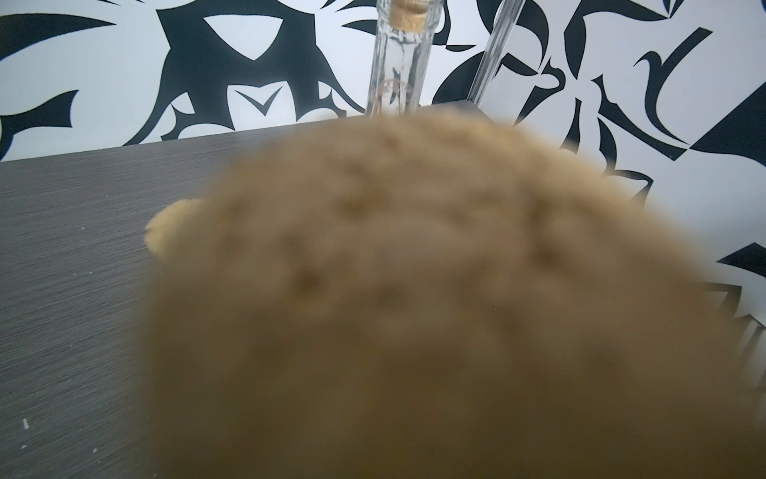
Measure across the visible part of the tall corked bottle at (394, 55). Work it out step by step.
Actual size ~ 2.7 cm
Endpoints: (374, 54), (427, 59)
Size in the image = sqrt((427 - 374)**2 + (59 - 54)**2) = 53 px
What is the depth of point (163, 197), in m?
0.401
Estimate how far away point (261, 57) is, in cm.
47.7
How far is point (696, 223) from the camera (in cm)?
49.5
